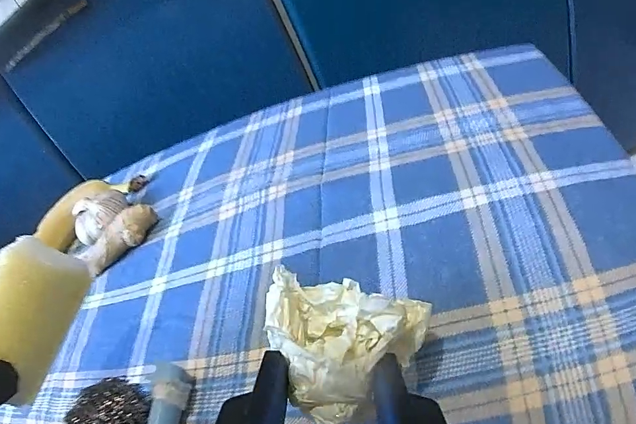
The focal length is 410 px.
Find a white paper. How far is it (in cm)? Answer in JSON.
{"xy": [331, 331], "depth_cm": 11.9}
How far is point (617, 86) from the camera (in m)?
0.633
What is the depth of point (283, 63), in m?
0.500
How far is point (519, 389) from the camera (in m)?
0.136
